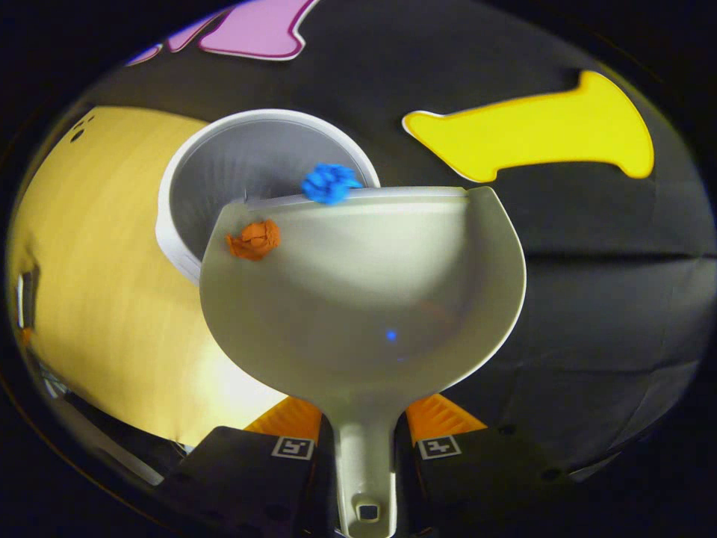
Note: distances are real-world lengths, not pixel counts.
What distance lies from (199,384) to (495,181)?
61.6 cm

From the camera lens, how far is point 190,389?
0.992 feet

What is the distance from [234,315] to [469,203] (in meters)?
0.199

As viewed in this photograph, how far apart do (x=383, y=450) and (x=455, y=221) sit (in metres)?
0.174

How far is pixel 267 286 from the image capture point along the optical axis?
16.9 cm

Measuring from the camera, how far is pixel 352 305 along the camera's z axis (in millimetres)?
166

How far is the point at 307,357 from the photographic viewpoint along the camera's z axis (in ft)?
0.474

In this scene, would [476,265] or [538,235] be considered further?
[538,235]

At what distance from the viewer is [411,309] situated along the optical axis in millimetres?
161

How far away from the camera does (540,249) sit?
38.7cm

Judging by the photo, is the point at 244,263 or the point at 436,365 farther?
the point at 244,263

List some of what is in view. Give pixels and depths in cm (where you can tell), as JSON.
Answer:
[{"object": "blue crumpled scrap", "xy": [328, 183]}, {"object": "bin", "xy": [234, 161], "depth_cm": 22.9}, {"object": "white dustpan", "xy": [369, 299], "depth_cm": 16.6}, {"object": "orange scrap", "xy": [253, 238], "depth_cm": 16.9}]

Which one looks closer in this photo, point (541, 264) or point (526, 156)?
point (526, 156)

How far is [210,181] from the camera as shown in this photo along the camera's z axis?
0.217 metres

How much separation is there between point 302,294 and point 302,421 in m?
0.102

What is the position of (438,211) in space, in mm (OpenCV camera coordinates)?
(61, -51, 172)

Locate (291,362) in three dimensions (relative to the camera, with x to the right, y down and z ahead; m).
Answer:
(-0.043, 0.067, 0.137)

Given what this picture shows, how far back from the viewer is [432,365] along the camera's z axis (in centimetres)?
12.8
